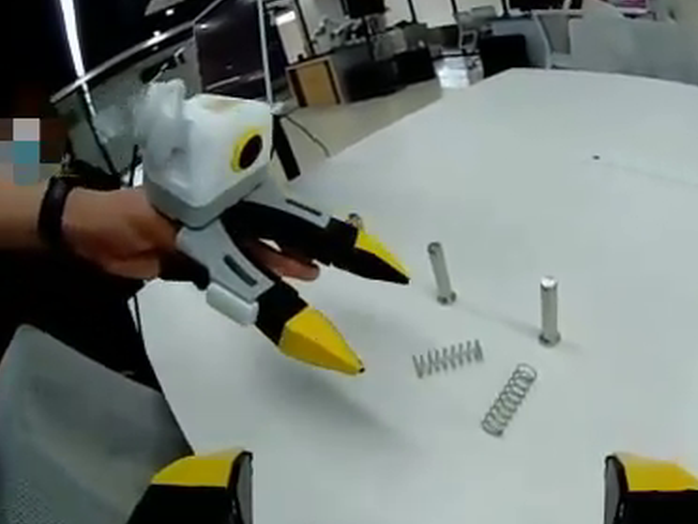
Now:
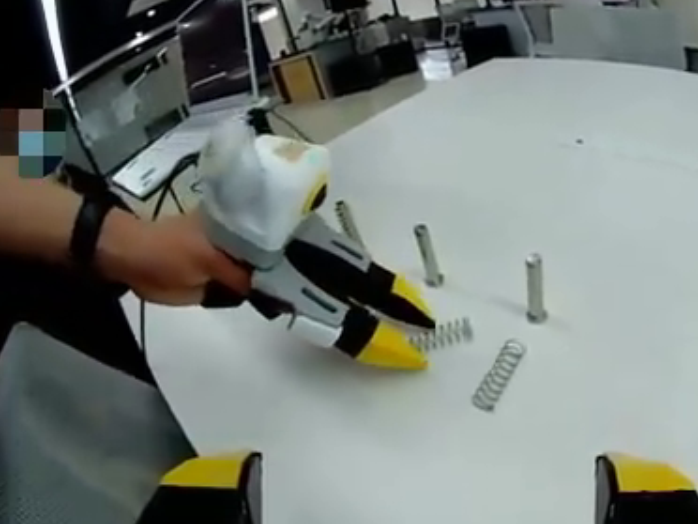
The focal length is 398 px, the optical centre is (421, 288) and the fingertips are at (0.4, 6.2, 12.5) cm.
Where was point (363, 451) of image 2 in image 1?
[366, 471]
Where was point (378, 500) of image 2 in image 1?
[379, 519]
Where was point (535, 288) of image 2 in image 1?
[549, 311]
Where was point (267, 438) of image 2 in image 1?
[268, 451]
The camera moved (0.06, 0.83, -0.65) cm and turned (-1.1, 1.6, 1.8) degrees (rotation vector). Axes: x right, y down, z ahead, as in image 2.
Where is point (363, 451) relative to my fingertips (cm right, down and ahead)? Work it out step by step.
Match in image 1: (366, 471)
Lens distortion: too large to triangulate
Depth ≈ 24.9 cm
Right of the camera ≈ -3.9 cm
Down from the camera ≈ 10.9 cm
Offset = (right, down, depth) − fingertips = (-3.9, 10.9, 24.9) − (0.4, 6.2, 12.5) = (-4.3, 4.7, 12.4) cm
Between the fingers? no
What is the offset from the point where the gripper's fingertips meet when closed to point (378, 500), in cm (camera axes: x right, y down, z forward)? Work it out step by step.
Match in image 1: (379, 519)
Lens distortion: too large to triangulate
Depth ≈ 22.1 cm
Right of the camera ≈ -2.7 cm
Down from the camera ≈ 13.2 cm
Offset = (right, down, depth) − fingertips = (-2.7, 13.2, 22.1) − (0.4, 6.2, 12.5) = (-3.1, 7.0, 9.6) cm
Between the fingers? no
